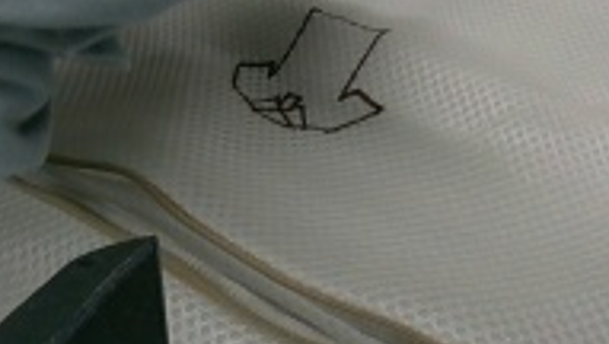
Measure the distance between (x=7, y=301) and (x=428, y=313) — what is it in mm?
120

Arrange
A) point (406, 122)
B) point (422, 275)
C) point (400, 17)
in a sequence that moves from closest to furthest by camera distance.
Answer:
point (422, 275)
point (406, 122)
point (400, 17)

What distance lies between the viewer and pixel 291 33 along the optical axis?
0.942ft

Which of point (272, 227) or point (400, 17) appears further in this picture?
point (400, 17)

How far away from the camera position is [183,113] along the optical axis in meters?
0.257

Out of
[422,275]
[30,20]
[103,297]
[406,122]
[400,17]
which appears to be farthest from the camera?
[400,17]

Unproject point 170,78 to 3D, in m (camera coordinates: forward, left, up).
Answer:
(0.273, 0.050, 0.035)

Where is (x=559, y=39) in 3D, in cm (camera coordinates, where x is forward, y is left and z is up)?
(27.2, -10.2, 5.3)

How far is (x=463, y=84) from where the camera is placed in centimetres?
25.6

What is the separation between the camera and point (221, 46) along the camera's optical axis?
0.285 metres

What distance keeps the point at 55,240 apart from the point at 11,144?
0.044m

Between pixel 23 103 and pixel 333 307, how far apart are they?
95 mm

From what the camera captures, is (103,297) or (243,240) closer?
(103,297)

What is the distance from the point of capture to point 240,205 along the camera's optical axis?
0.222 m

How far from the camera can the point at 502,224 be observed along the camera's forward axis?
0.681 feet

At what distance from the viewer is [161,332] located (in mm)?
98

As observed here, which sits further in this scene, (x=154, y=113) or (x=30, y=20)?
(x=154, y=113)

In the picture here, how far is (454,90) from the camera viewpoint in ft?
0.831

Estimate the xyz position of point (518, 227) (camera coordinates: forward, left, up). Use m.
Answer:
(0.206, -0.066, -0.017)

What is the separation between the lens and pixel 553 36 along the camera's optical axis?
27.3cm

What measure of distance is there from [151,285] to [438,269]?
11.9cm

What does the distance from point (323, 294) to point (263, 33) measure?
133 mm
